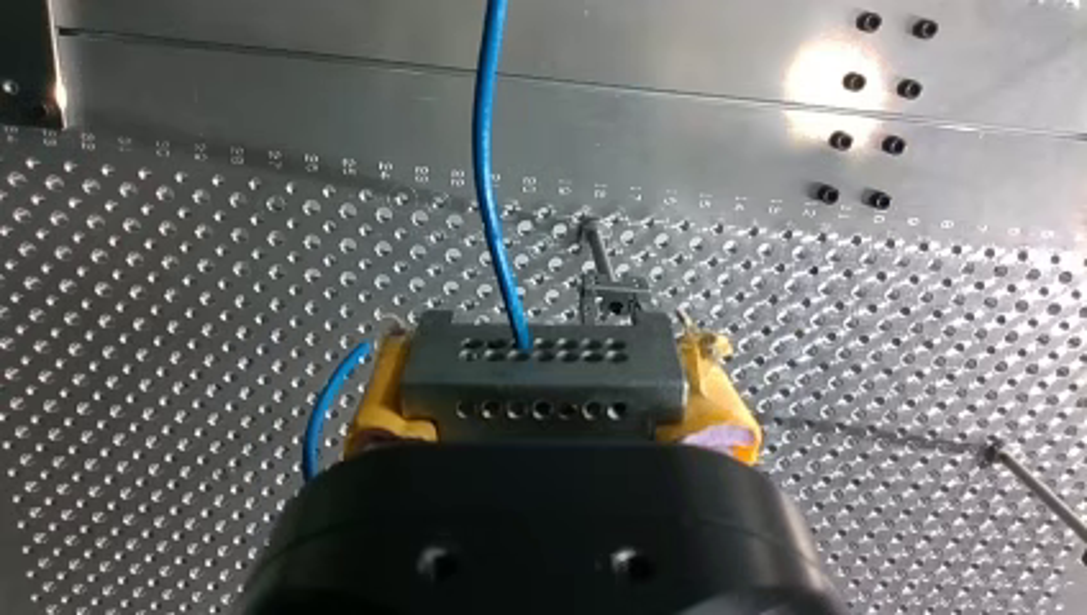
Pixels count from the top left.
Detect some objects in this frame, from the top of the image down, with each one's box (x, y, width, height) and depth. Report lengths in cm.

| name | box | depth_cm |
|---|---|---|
| metal rod | [582, 218, 33, 64] | 43.4 |
| metal rod | [992, 448, 95, 93] | 46.6 |

